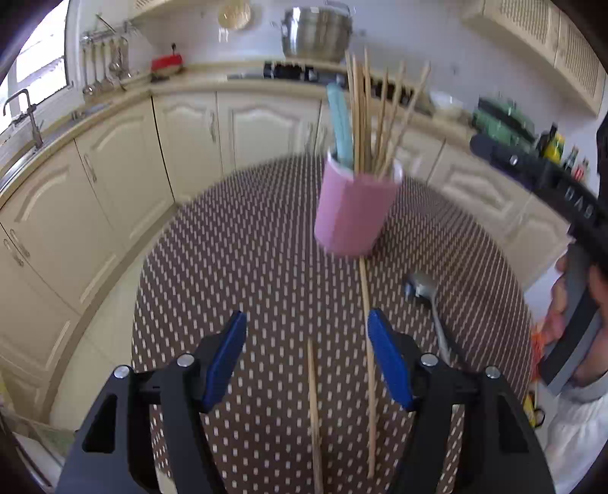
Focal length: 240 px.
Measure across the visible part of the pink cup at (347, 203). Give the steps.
Real span ≈ 7.5 cm
Opposite edges: (319, 199), (388, 211)
Span in pixels = sqrt((388 - 319)^2 + (211 - 199)^2) = 70 px
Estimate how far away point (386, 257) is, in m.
0.287
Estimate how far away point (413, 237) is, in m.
0.318
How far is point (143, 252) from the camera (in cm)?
103.6
